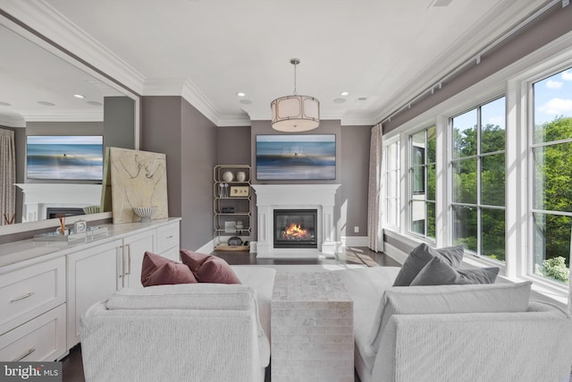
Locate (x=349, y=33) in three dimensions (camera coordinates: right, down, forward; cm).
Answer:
(64, -157, 253)

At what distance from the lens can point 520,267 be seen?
2.22 metres

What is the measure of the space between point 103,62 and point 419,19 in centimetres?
334

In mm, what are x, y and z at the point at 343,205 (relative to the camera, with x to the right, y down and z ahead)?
(1217, 302, 5371)

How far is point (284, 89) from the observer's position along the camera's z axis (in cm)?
393

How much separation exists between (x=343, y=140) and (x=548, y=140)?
11.7ft

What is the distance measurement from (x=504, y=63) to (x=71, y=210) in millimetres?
4317

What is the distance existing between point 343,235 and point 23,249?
4.77m

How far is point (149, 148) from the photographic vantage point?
12.1 ft

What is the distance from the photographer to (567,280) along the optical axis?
1.92m

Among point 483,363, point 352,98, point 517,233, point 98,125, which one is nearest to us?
point 483,363

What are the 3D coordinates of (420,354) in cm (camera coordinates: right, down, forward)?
(55, 66, 103)

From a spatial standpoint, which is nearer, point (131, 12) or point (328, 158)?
point (131, 12)

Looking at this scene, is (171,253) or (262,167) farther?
(262,167)

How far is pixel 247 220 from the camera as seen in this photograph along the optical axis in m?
5.44

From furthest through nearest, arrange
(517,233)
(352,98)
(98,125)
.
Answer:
(352,98), (98,125), (517,233)

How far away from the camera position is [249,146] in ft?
18.0

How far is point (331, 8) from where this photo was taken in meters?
2.19

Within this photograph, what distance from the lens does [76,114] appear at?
102 inches

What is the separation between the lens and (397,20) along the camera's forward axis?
234 cm

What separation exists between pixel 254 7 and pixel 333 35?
848 millimetres

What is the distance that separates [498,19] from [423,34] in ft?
1.91

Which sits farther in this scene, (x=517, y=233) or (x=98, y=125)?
(x=98, y=125)
